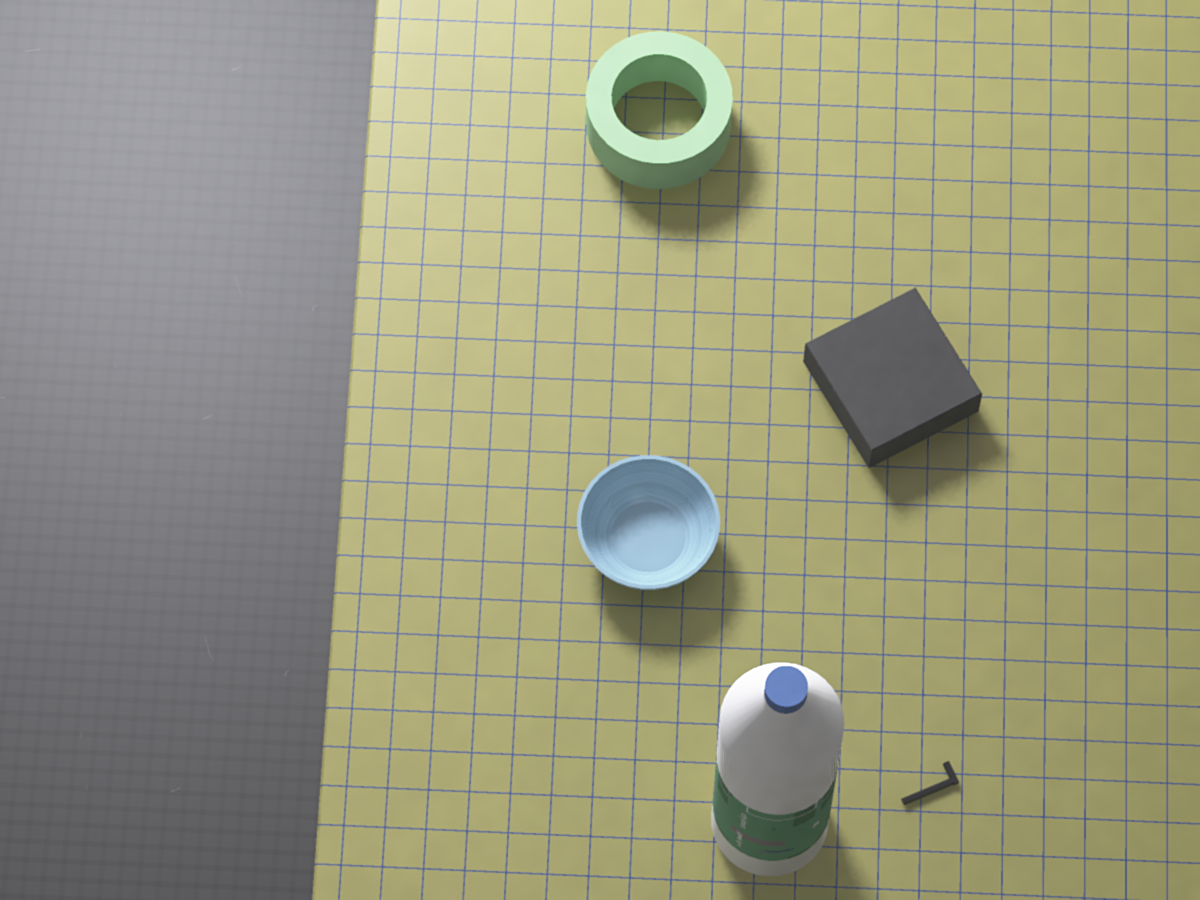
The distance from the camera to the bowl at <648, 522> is 3.50 m.
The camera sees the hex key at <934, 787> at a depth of 3.42 m.
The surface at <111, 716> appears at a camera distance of 4.11 m.
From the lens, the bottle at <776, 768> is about 3.17 m away.
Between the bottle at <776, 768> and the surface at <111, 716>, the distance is 1.09 m.
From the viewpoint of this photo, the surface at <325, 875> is 3.40 m away.
